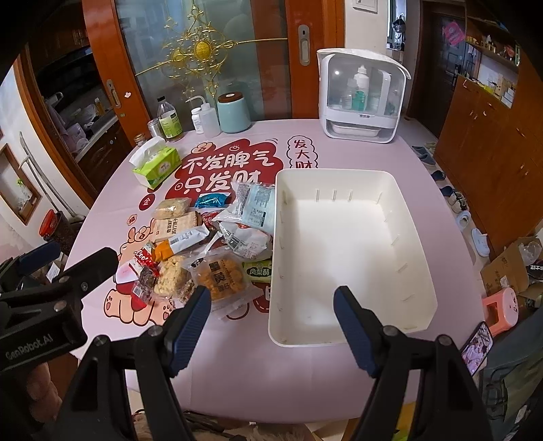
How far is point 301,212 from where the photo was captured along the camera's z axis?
17.19 inches

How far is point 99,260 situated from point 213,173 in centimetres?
49.5

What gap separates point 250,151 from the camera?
592mm

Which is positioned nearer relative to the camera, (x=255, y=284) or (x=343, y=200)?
(x=255, y=284)

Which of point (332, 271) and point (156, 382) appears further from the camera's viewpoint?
point (332, 271)

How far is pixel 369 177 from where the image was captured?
0.39 m

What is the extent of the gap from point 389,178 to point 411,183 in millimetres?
181

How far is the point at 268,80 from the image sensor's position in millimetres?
620

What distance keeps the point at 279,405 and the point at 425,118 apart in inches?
137.46

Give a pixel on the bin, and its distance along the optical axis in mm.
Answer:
(424, 271), 255 mm

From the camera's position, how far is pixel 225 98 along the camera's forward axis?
0.58 m

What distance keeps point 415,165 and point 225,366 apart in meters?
0.72

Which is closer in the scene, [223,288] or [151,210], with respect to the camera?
[223,288]

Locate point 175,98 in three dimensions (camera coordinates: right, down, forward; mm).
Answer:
(-391, -549, 641)

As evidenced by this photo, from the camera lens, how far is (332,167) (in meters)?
0.52

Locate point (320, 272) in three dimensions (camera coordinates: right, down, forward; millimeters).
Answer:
(85, 70, 359)

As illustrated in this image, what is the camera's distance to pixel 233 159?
0.57 m

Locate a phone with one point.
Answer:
[477,346]

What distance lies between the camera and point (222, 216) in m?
0.40
